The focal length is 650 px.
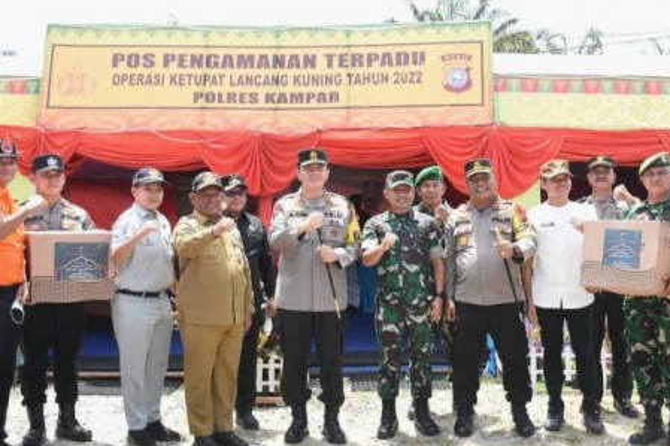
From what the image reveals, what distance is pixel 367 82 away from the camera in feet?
24.8

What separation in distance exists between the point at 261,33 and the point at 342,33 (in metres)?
0.98

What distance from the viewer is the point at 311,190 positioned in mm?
4113

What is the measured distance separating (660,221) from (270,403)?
10.4 feet

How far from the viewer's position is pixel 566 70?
26.6 ft

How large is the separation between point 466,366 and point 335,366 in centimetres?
84

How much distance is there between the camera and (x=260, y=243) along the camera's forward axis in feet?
15.4

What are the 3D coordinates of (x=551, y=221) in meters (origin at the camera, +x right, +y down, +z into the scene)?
(1.42, -0.01, 4.22)

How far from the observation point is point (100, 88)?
7611 mm

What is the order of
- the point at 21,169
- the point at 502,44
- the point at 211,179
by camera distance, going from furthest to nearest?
the point at 502,44
the point at 21,169
the point at 211,179

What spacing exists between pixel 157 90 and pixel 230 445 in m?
4.90

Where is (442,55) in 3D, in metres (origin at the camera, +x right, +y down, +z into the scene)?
(1.25, -1.95, 7.53)

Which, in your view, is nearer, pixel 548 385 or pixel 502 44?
pixel 548 385

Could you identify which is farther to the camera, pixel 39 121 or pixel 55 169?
pixel 39 121

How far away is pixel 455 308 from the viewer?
423 centimetres

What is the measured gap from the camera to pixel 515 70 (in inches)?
322

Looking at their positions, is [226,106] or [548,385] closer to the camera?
[548,385]

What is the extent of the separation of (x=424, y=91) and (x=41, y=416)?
16.9 feet

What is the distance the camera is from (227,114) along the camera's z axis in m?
7.57

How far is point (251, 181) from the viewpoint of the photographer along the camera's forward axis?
661cm

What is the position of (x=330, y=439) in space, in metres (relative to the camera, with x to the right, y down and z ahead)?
(-0.03, 1.36, 4.13)

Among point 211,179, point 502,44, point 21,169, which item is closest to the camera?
point 211,179

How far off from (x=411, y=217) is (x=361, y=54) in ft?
13.2
